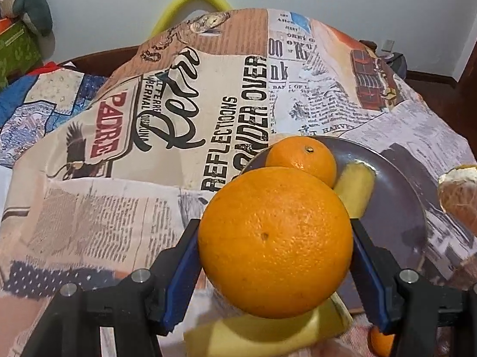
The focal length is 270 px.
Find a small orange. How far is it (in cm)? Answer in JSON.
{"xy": [305, 153], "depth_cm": 23.2}
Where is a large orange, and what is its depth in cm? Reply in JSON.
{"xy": [274, 231], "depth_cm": 8.6}
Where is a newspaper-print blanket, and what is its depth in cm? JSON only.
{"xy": [108, 190], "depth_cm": 22.1}
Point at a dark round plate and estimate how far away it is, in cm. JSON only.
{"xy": [394, 221], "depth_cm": 24.6}
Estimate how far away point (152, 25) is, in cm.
119.8
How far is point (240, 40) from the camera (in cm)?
50.8
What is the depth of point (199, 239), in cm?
9.7
